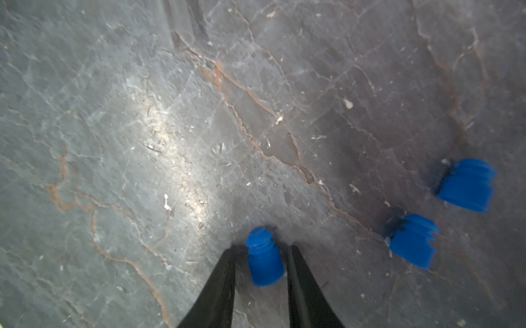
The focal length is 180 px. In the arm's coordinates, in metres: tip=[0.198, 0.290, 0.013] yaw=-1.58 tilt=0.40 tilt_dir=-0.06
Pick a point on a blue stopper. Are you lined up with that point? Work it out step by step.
Blue stopper: pixel (264, 261)
Where the gripper would land: (260, 263)
Error right in the image ~ 0.002 m
Error up in the image ~ 0.004 m
Image right, in the arm's axes = (cos(yaw), sin(yaw)) = (cos(-1.58), sin(-1.58)) = (-0.009, -1.000)
Image up, in the arm's axes = (-sin(yaw), cos(yaw)) = (1.000, -0.009)
Move = error right * image right + error up * image up = 0.002 * (-0.009, -1.000) + 0.004 * (1.000, -0.009) = (0.004, -0.002) m
New position = tip + move = (0.198, 0.290) + (0.004, -0.002) = (0.202, 0.288) m
Distance to move = sqrt(0.004**2 + (-0.002)**2) = 0.004 m
Lined up (within 0.02 m)? 0.004 < 0.02, so yes
